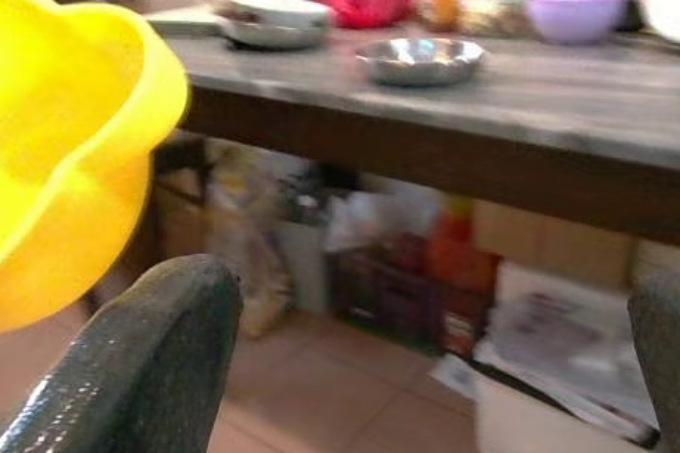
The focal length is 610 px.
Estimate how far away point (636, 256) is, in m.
1.053
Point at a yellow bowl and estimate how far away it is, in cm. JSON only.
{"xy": [56, 102], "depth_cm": 20.2}
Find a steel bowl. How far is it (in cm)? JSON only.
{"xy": [410, 65], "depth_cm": 63.1}
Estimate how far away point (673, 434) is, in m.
0.087
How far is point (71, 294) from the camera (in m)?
0.171
